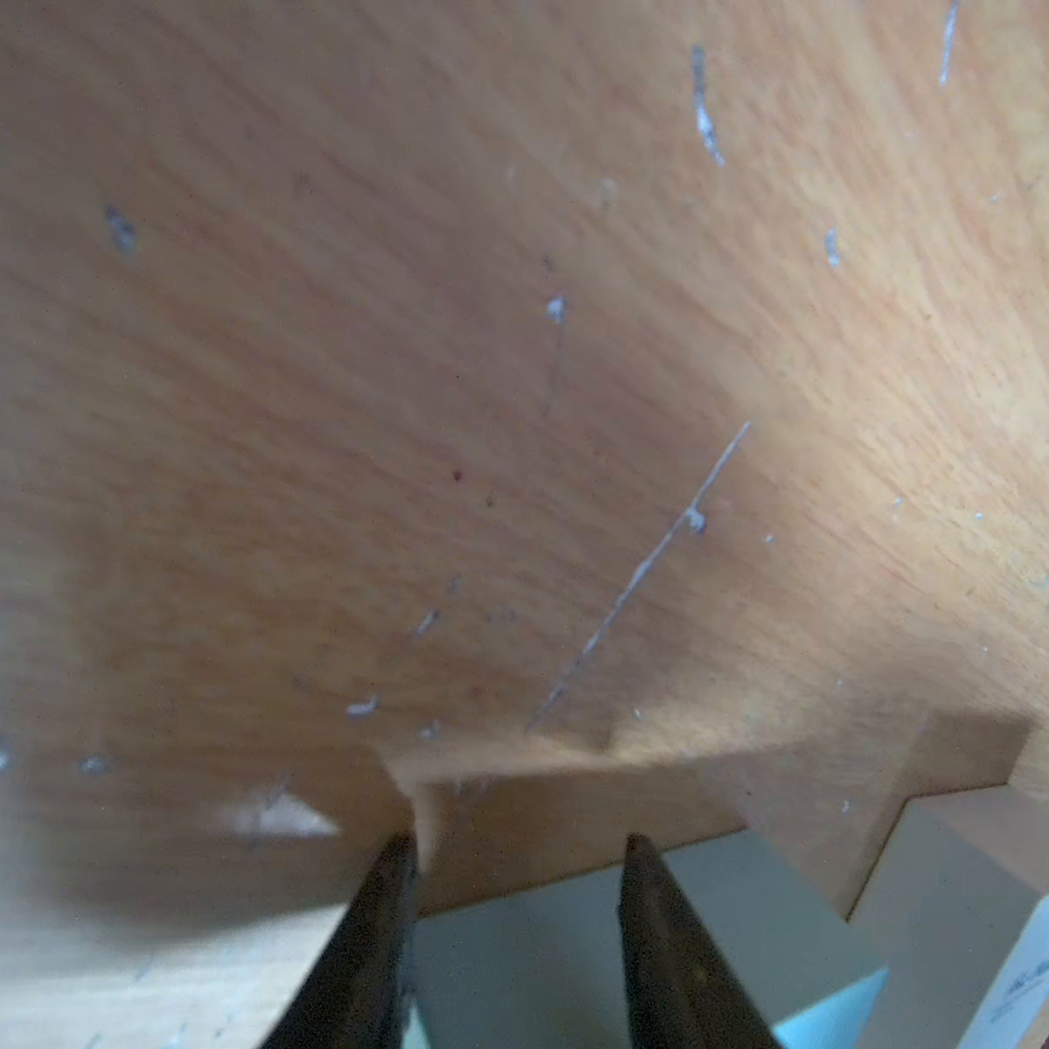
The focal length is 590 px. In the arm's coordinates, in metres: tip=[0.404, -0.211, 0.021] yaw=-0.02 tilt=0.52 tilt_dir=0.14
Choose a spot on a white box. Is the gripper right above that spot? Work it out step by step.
White box: at (989, 883)
Going straight down, the gripper lands at: (473, 820)
Gap right in the picture ≈ 0.146 m
Gap up in the picture ≈ -0.069 m
Picture right, in the arm's axes = (cos(yaw), sin(yaw)) = (cos(-0.02), sin(-0.02)) = (1.000, -0.020)
Picture up, in the arm's axes = (-sin(yaw), cos(yaw)) = (0.020, 1.000)
Move = gap right × picture right + gap up × picture up = 0.146 × (1.000, -0.020) + (-0.069) × (0.020, 1.000) = (0.145, -0.072) m
Goal = tip + move = (0.404, -0.211) + (0.145, -0.072) = (0.549, -0.283) m
Distance to move = √(0.145² + (-0.072)²) = 0.162 m
Lined up (within 0.02 m)? 0.162 ≥ 0.02, so no
